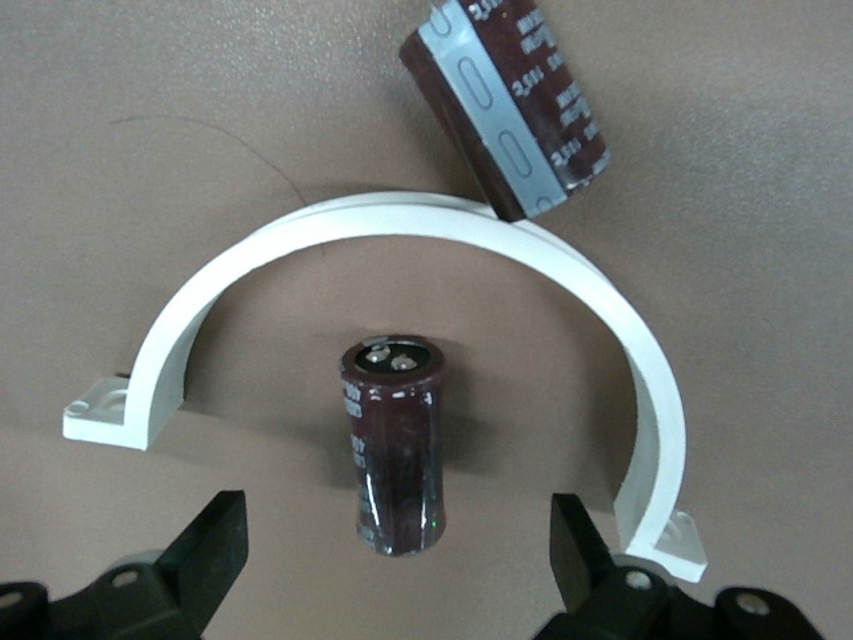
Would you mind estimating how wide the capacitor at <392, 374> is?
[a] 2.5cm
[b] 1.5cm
[a]
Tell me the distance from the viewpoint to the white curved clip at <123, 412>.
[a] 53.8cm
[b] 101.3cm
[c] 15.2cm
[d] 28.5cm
[c]
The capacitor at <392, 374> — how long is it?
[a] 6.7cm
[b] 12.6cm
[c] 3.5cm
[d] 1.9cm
[a]
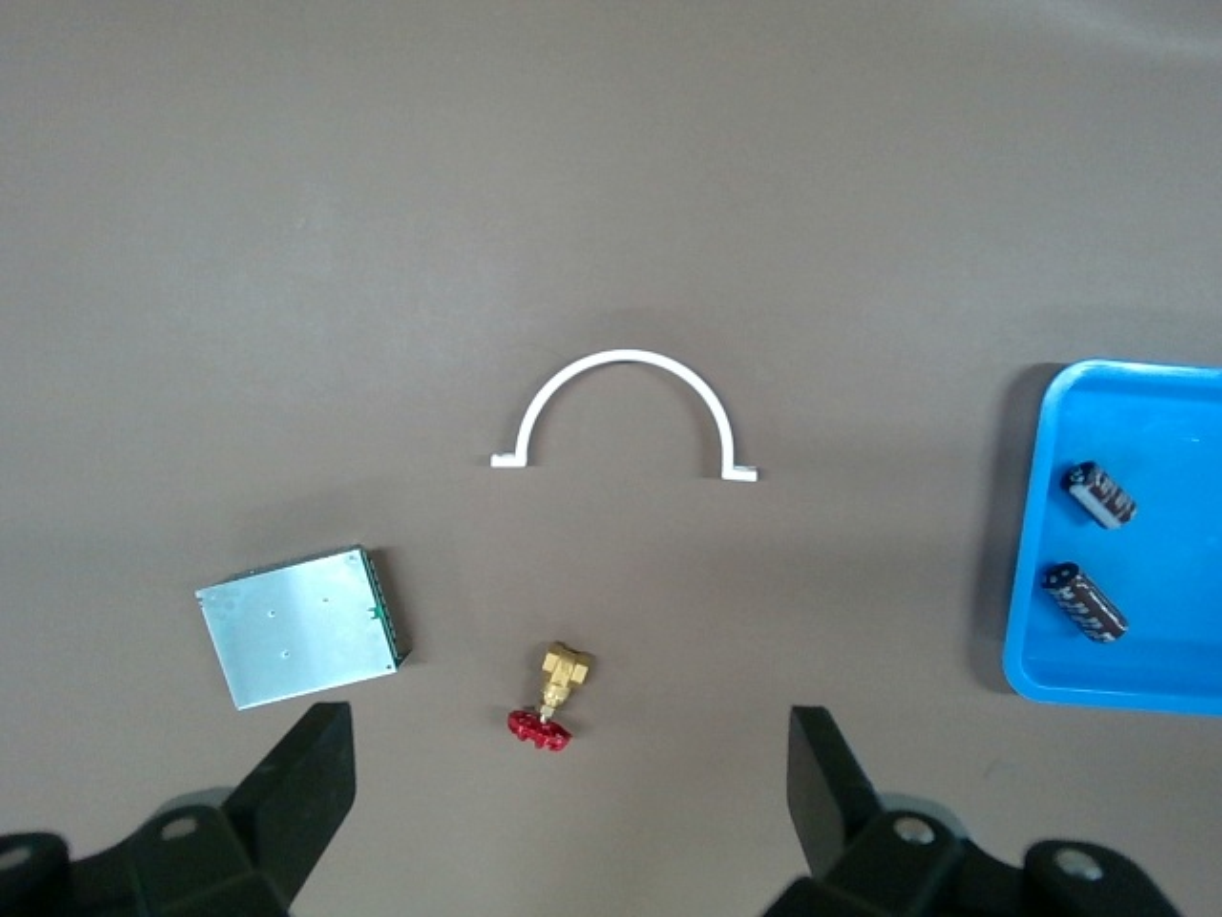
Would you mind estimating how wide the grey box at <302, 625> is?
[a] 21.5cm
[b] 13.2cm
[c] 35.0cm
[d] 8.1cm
[b]
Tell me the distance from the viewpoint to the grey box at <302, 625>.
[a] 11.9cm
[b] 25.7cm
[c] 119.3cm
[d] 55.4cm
[d]
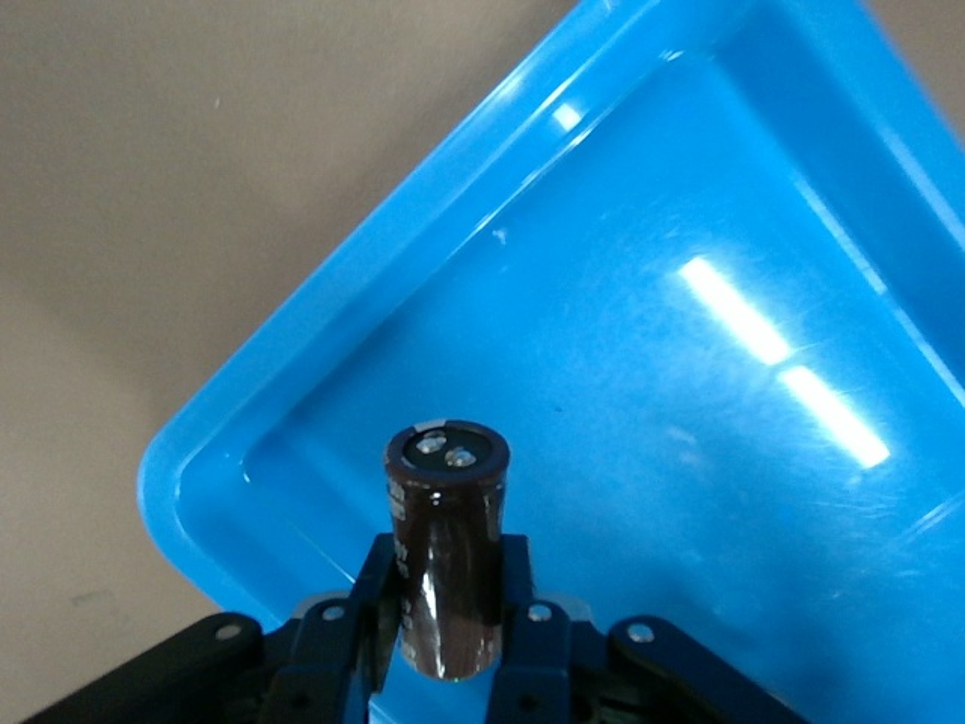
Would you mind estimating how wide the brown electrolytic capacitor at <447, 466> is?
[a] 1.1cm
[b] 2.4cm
[b]
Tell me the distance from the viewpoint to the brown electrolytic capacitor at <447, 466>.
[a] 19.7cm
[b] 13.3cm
[b]
